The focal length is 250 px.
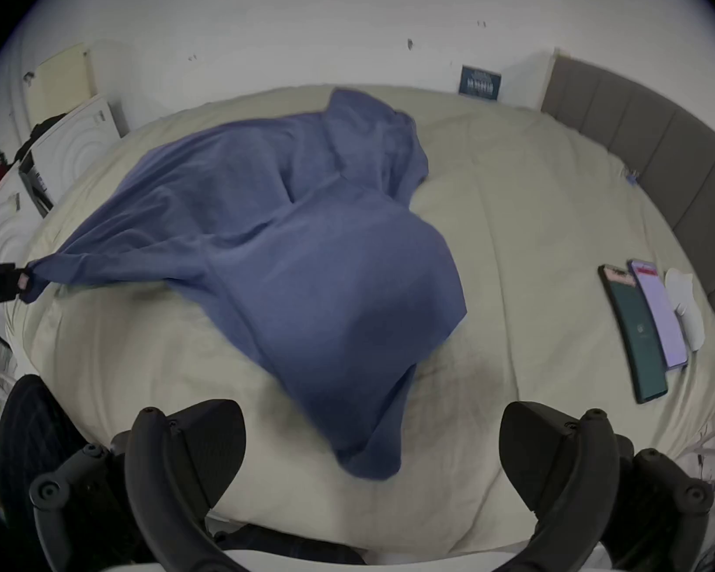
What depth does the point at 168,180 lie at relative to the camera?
0.292 m

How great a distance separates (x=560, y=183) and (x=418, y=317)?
1.166 ft

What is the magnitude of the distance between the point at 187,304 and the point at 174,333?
1.09 inches

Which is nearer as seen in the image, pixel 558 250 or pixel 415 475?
pixel 415 475

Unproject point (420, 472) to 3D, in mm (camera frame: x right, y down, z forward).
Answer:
(34, 107, 112)

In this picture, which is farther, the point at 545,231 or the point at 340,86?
the point at 340,86

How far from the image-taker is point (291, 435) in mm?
128

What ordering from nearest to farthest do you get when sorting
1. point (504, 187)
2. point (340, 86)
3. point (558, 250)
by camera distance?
point (558, 250) < point (504, 187) < point (340, 86)

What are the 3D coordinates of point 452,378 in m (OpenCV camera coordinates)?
(0.060, 0.060, 0.145)

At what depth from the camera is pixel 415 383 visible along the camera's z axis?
5.71 inches

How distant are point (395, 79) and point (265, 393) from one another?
1.130 metres

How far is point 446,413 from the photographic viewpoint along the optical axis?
0.435ft

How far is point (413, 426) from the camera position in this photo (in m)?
0.129

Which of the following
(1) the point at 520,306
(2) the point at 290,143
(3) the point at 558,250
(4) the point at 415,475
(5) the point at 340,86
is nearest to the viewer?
(4) the point at 415,475

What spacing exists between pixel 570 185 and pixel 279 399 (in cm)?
48.2

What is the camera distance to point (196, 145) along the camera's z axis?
354 millimetres

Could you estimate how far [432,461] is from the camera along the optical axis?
0.379 feet

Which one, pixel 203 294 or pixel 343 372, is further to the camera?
pixel 203 294

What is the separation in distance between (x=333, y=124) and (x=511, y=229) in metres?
0.295

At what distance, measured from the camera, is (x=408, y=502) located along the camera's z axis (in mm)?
102

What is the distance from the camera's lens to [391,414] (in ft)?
0.421

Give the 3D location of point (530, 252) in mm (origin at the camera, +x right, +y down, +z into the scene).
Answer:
(172, -34, 206)

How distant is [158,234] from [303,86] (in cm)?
86.8
